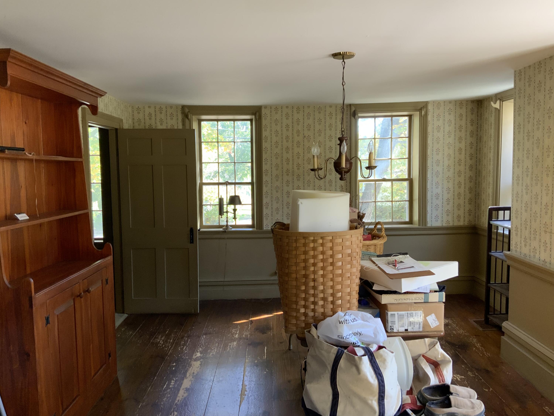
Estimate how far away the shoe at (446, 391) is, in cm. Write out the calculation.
Edges: (416, 397), (473, 389)
True size across the view: about 27.5 cm
Size in the image = sqrt((473 - 416)^2 + (397 - 389)^2) = 58 px
Focal length: about 460 px
Distance from the camera = focal length * true size / size in the image = 460 * 27.5 / 58 = 218.1 cm
